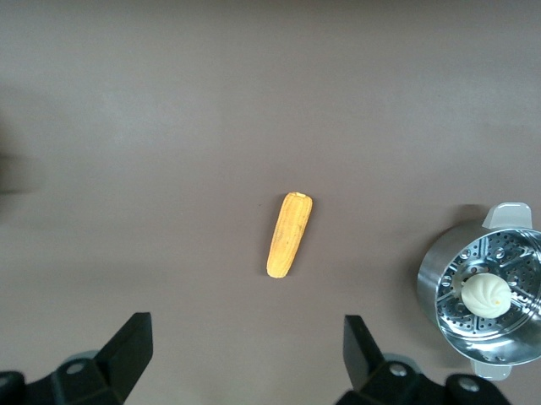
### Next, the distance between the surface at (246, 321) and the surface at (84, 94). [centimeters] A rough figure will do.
51

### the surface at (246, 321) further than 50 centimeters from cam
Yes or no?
Yes.

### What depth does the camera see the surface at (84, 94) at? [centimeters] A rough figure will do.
58

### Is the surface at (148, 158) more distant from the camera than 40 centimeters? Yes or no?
Yes.

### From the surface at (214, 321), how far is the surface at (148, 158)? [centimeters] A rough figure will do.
33

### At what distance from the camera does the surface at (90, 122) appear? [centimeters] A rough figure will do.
58

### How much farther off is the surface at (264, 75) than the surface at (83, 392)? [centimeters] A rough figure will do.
47

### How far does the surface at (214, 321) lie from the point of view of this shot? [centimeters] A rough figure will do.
64

